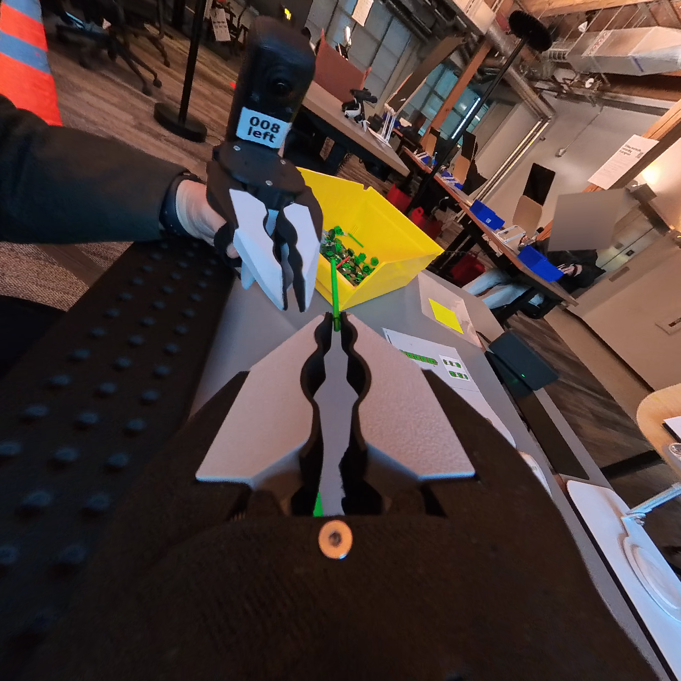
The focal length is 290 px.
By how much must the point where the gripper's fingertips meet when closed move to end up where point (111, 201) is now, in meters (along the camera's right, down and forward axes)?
(-0.219, -0.121, 0.123)

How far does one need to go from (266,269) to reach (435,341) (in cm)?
39.1

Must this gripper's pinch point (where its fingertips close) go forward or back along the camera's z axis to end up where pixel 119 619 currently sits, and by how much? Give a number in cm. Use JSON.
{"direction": "back", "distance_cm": 11.2}

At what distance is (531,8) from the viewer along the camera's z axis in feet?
14.760

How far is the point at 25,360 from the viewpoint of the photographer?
172 millimetres

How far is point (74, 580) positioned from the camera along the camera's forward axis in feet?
0.411

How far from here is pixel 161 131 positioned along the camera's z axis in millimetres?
2099

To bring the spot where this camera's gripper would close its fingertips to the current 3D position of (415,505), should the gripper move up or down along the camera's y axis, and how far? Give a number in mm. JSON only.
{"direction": "down", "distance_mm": 47}

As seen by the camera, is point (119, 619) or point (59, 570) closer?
point (119, 619)

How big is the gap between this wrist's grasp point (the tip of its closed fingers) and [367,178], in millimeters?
5118

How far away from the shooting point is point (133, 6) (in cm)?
210.0

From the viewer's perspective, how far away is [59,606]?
11.9 cm

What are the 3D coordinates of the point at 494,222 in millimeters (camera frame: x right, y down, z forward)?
(1435, -1092, 2654)

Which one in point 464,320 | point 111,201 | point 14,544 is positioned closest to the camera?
point 14,544

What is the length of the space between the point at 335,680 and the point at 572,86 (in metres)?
7.550

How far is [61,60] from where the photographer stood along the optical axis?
200.6 centimetres

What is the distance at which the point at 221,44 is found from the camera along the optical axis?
4.877m

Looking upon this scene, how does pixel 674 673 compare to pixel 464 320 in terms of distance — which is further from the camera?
pixel 464 320

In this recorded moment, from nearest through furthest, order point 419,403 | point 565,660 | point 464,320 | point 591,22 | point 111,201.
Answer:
point 565,660
point 419,403
point 111,201
point 464,320
point 591,22

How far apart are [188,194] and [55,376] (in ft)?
0.666

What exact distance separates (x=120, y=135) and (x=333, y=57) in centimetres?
163.9

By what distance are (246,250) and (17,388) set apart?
0.151 metres

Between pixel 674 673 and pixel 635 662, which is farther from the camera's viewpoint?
pixel 674 673

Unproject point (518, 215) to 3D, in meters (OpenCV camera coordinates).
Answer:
(1.463, -1.029, 2.346)

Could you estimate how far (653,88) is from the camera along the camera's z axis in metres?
4.021

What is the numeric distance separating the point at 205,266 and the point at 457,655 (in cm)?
33.3

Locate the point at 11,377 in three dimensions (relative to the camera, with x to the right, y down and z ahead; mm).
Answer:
(-187, 21, 163)
